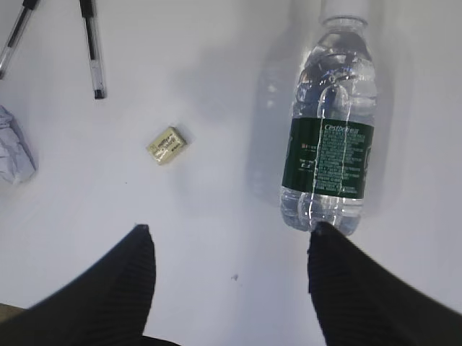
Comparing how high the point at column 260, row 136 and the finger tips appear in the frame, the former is higher.
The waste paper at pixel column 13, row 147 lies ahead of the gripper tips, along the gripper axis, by 241 millimetres.
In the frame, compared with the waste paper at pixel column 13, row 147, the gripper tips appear lower.
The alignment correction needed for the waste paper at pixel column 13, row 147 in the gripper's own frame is 214 millimetres left and 66 millimetres down.
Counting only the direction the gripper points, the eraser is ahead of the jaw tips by 203 millimetres.
